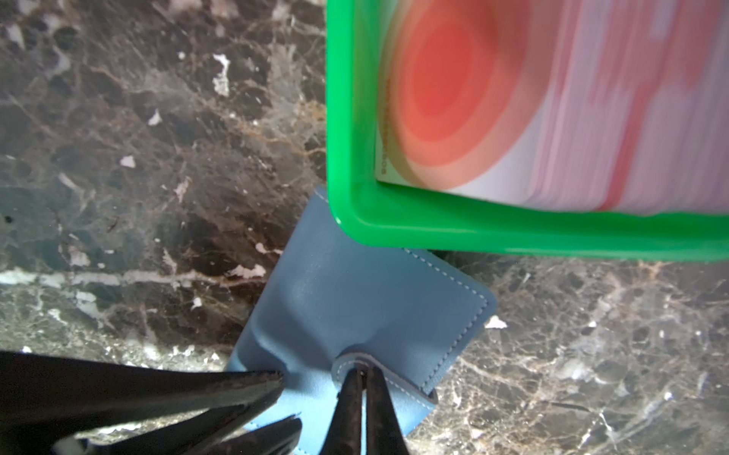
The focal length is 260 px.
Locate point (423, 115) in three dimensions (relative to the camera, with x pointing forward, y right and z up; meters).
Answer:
(0.069, 0.017, 0.030)

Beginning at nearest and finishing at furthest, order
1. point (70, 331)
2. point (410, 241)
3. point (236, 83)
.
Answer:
point (410, 241), point (236, 83), point (70, 331)

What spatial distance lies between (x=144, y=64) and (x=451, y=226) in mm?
118

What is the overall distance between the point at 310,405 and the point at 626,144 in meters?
0.121

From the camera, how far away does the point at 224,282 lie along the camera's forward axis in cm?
11.2

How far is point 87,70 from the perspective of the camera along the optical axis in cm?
9.4

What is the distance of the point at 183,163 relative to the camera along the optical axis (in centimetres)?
10.0

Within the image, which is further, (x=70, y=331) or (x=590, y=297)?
(x=70, y=331)

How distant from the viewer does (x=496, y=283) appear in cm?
10.5

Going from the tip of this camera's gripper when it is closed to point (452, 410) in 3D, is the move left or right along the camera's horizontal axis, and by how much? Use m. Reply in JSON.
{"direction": "right", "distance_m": 0.043}

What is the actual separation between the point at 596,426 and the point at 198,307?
192 millimetres

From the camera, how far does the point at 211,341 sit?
12.0 centimetres

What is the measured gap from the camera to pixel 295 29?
3.40 inches

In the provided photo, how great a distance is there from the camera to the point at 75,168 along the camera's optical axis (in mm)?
103

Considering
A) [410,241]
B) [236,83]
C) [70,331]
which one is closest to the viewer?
[410,241]

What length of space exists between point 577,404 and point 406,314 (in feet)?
0.323

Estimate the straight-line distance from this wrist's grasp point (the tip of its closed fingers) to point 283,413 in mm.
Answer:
41

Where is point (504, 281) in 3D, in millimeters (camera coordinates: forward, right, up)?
(104, 58, -18)

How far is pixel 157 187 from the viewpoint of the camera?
103mm

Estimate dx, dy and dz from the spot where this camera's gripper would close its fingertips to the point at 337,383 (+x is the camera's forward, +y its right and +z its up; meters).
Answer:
(0.004, -0.010, -0.003)

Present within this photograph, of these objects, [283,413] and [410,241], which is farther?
[283,413]

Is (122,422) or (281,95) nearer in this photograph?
(122,422)

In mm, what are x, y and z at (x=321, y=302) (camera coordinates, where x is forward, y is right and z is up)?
(95, -14, -24)

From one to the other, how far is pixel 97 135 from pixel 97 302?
72mm

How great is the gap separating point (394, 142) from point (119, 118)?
105mm

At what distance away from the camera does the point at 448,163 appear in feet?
0.209

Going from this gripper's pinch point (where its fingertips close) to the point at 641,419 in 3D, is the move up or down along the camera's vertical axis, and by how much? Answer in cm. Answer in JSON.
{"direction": "down", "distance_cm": 2.9}
